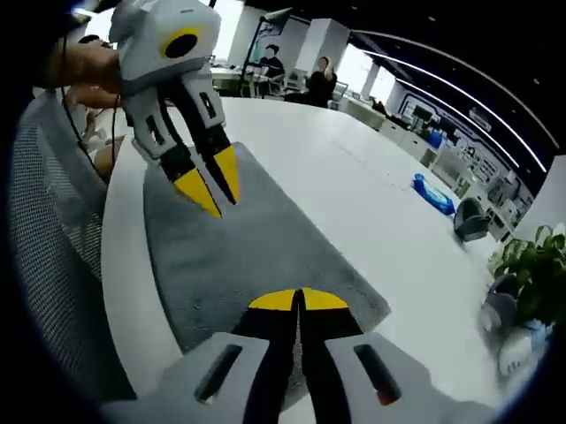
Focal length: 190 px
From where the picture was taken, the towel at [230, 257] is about 181 millimeters away.
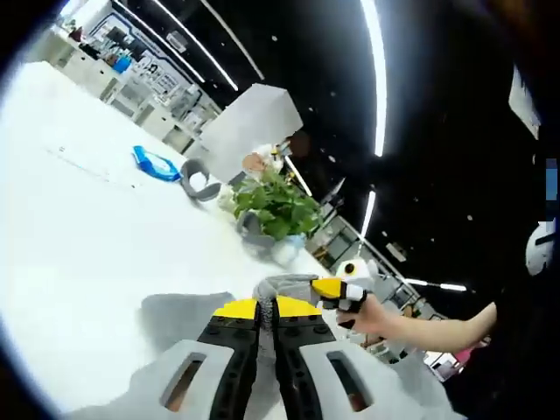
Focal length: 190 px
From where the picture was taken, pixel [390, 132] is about 2128 millimeters away.
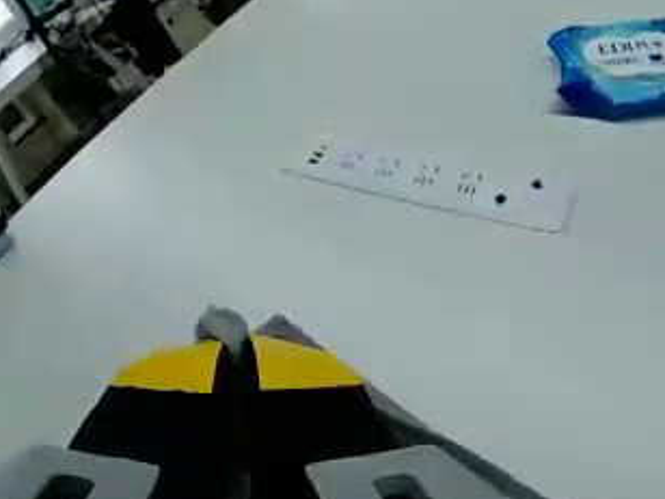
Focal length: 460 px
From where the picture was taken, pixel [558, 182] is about 334 millimeters away.
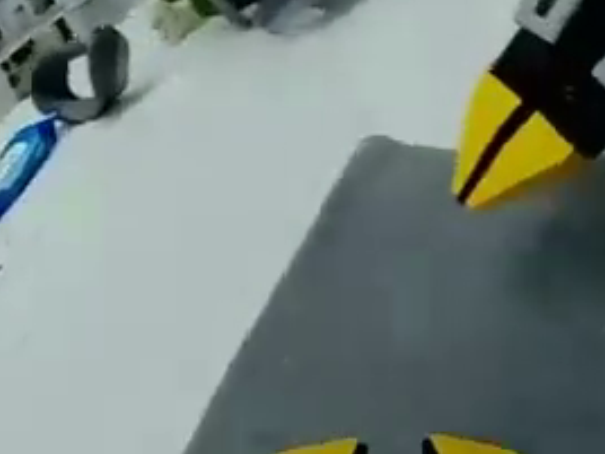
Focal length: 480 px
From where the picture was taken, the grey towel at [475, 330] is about 188 millimeters away.
